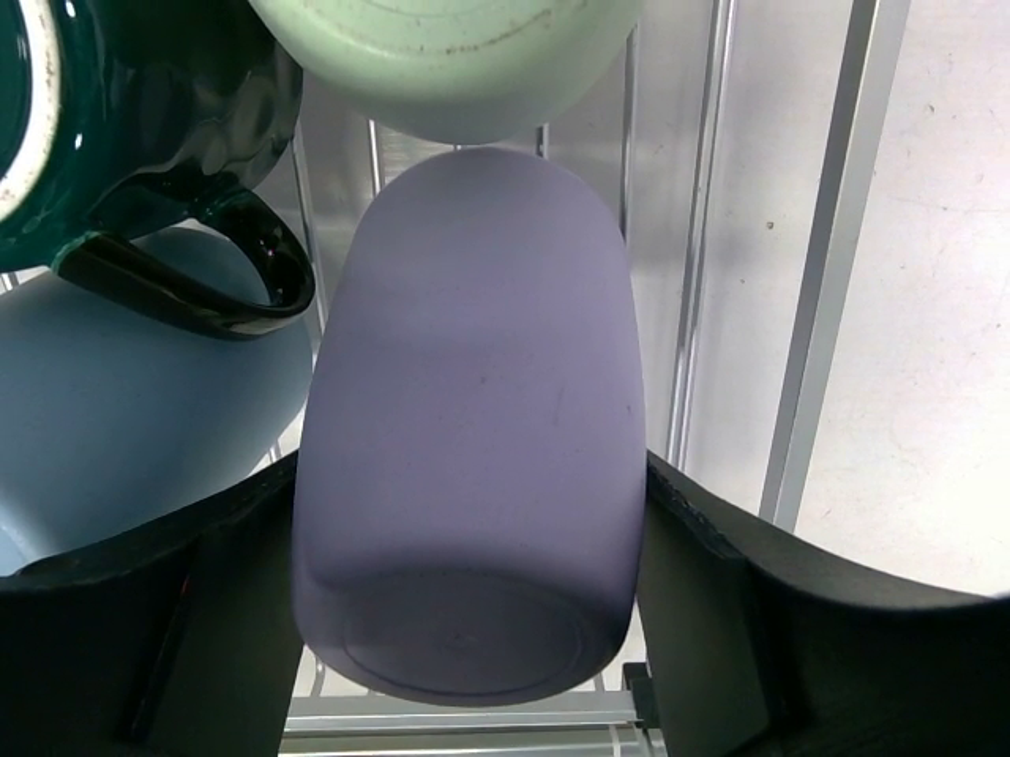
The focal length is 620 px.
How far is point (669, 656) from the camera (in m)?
0.11
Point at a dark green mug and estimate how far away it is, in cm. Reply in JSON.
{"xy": [142, 126], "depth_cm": 10.1}
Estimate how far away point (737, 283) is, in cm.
24.1
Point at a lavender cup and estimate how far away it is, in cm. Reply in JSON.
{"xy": [474, 426], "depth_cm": 9.5}
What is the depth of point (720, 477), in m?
0.28
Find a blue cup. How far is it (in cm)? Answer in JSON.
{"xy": [127, 410], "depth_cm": 12.1}
